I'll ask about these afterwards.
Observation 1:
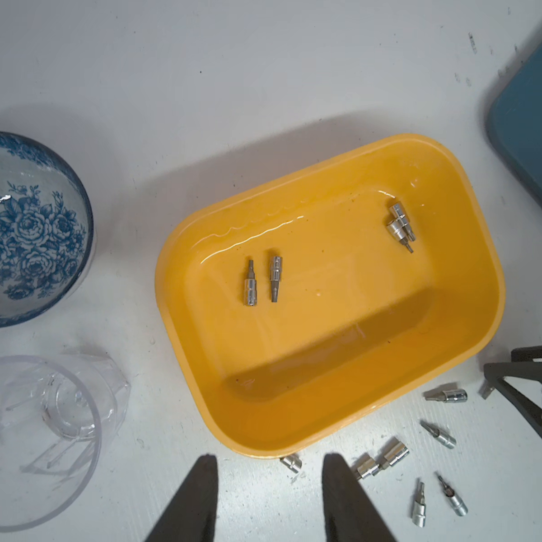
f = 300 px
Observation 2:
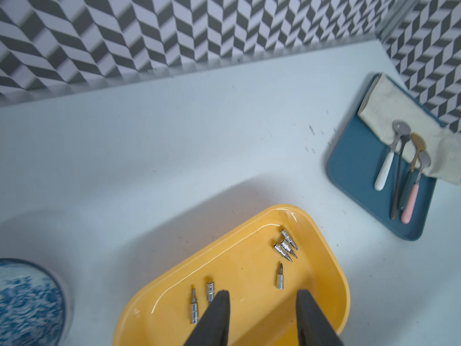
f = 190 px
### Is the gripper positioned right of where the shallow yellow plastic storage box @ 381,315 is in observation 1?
no

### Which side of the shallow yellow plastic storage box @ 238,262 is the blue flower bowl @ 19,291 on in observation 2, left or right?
left

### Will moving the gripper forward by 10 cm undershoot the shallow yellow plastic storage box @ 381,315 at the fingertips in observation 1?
yes

